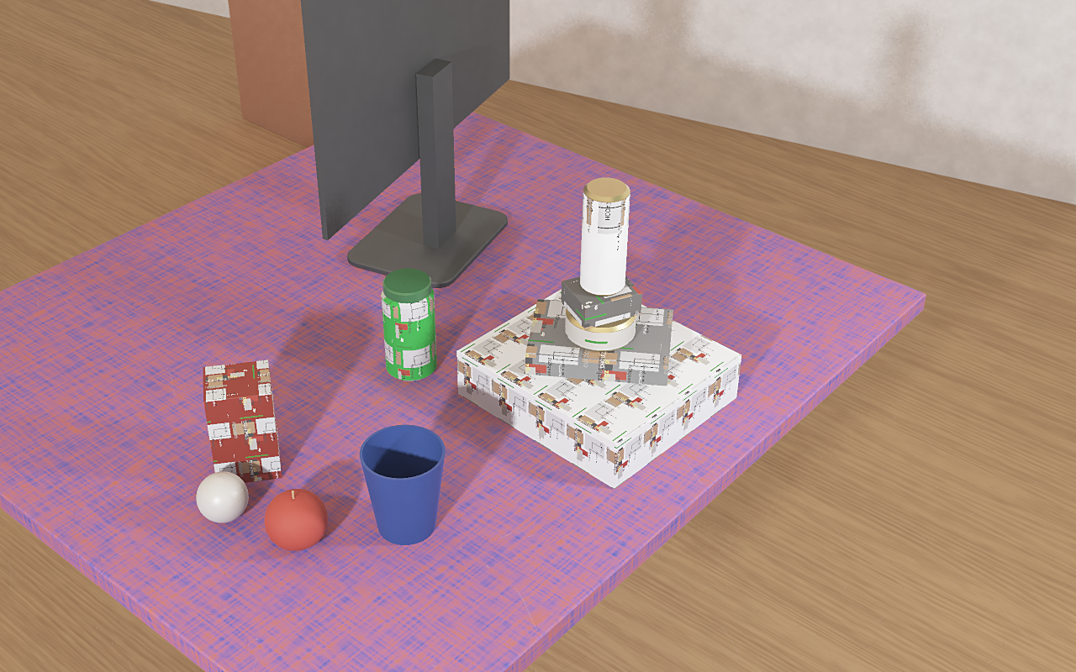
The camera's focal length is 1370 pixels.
Prompt: Which is the more distant of point [548, 360] and point [809, 275]?
Response: The more distant is point [809, 275].

Prompt: How much is the distance from the can seen at [604, 236] to the monitor seen at [400, 117]?
Response: It comes to 1.4 feet.

Prompt: What's farther from the viewpoint: the monitor seen at [400, 117] or the cup seen at [403, 497]?
Response: The more distant is the monitor.

Prompt: What's the camera depth reading for the box seen at [594, 409]?
Response: Depth: 5.2 feet.

Prompt: Checking: how far is the can seen at [604, 236] from my camera right now?
Response: Its depth is about 5.1 feet.

Prompt: Estimate how far the cup seen at [403, 497] lies from the box seen at [594, 409] in the physical scene.
Response: Looks like 0.9 feet.

